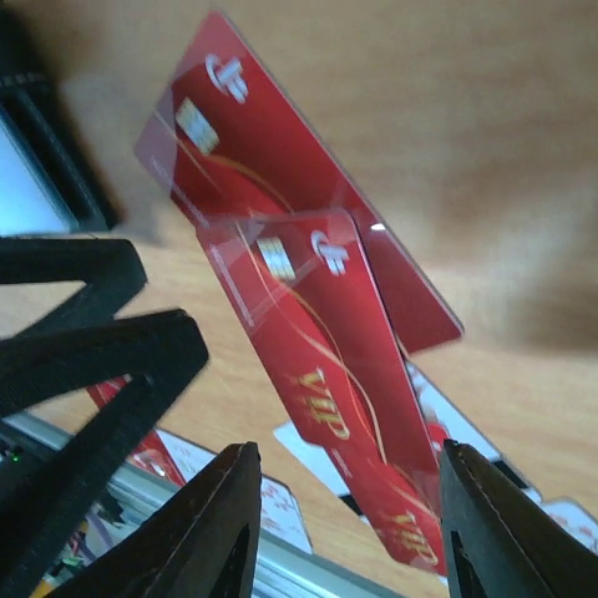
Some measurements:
Question: To slide the white card near (569, 516) away from the centre of the photo, which side of it should I push, left or right?
Answer: Left

Question: If the arm was aimed at the red card near (227, 143) but stopped at the white card near (569, 516), on which side of its target did it miss, right or left?
Answer: Right

Question: When a scanner sweeps this picture from top to bottom, does it reach the white card near (569, 516) earlier than the red card near (227, 143)?
Answer: No

